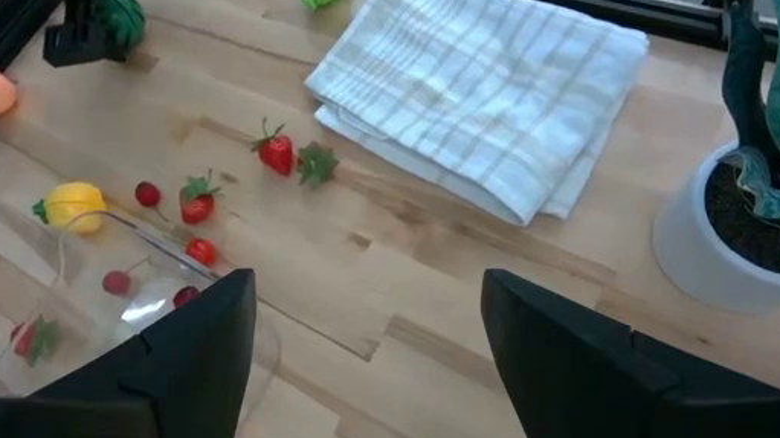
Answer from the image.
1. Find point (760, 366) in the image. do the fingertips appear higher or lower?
The fingertips are higher in the image.
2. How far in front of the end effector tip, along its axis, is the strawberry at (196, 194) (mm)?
Approx. 319 mm.
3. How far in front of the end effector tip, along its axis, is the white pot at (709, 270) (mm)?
Approx. 178 mm.
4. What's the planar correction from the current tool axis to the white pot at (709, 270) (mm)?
The in-plane displacement from the gripper axis to the white pot at (709, 270) amounts to 226 mm to the right and 91 mm down.
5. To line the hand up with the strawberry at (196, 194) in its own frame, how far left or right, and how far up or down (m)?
The gripper should go 0.134 m to the left and 0.089 m down.
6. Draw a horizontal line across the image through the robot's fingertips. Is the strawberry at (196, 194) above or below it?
The strawberry at (196, 194) appears above the robot's fingertips in the image.
